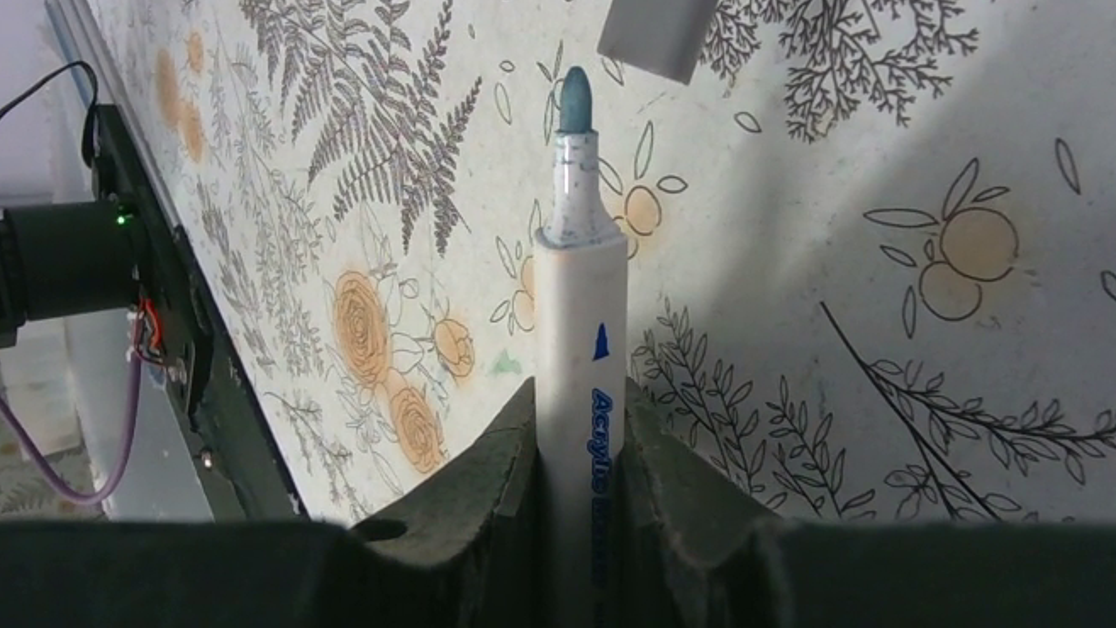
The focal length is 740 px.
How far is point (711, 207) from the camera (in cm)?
12.9
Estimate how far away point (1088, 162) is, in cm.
8.7
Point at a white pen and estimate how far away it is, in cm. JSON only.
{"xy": [580, 245], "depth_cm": 8.9}
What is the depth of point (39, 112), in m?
0.636
